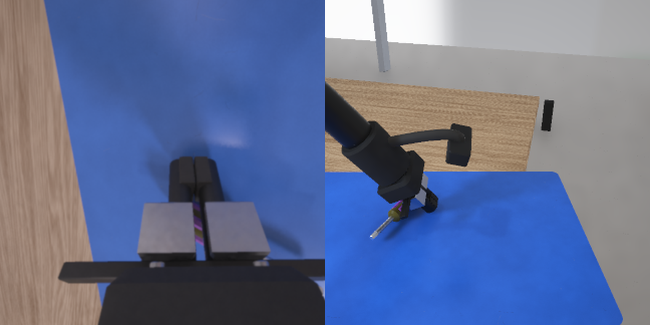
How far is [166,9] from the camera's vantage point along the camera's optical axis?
0.307 ft

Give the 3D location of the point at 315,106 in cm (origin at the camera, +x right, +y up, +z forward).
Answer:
(8.2, 3.1, 8.1)

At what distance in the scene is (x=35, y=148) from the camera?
7.09 inches

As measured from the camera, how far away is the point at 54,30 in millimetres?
128

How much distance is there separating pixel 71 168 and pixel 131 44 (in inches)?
4.76

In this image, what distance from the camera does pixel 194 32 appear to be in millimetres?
92

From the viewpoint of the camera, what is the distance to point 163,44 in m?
0.100

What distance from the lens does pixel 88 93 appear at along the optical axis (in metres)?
0.135

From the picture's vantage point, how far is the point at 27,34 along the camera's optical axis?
139 millimetres

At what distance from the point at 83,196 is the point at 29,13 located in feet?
0.518

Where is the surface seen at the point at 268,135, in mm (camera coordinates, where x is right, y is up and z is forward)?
(64, 17, 95)

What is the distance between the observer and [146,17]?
0.326 feet

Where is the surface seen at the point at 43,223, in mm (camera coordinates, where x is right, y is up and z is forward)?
(-134, -67, 216)

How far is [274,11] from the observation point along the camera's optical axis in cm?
7.4

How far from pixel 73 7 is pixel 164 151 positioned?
121 millimetres

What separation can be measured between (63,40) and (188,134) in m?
0.120

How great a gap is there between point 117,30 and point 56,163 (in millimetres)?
132
